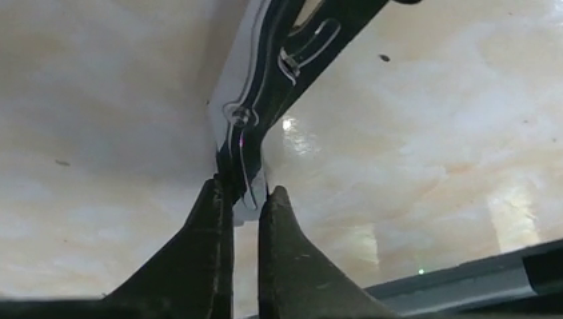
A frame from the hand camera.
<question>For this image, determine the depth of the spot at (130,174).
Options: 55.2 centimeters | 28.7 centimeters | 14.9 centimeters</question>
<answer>14.9 centimeters</answer>
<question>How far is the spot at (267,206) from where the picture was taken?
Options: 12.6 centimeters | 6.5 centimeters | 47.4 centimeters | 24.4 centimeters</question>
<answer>12.6 centimeters</answer>
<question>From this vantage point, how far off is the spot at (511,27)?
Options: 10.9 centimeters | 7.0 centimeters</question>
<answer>10.9 centimeters</answer>
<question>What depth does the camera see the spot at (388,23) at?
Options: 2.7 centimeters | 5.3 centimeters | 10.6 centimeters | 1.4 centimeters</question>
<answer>10.6 centimeters</answer>
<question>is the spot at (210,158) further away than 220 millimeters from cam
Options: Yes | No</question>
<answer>No</answer>
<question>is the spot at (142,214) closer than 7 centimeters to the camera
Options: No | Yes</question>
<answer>No</answer>
